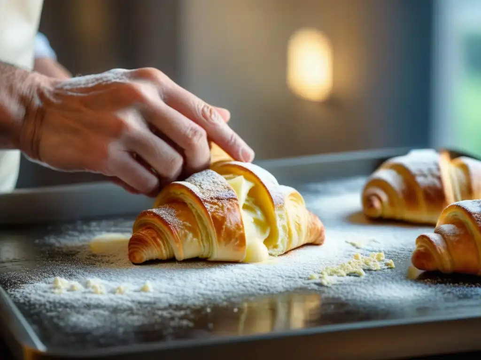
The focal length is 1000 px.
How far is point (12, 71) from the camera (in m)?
0.785
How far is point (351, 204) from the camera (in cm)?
88.3
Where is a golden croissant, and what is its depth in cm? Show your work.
Pixel: (225, 218)
Edge pixels: (134, 226), (314, 215)
Span in the image = sqrt((314 - 134)^2 + (226 - 215)^2) = 180 px
Physical span: about 12.8 cm
Distance from the camera = focal length * physical span / span in the image = 1000 * 12.8 / 180 = 71.1 cm
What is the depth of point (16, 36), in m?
0.940
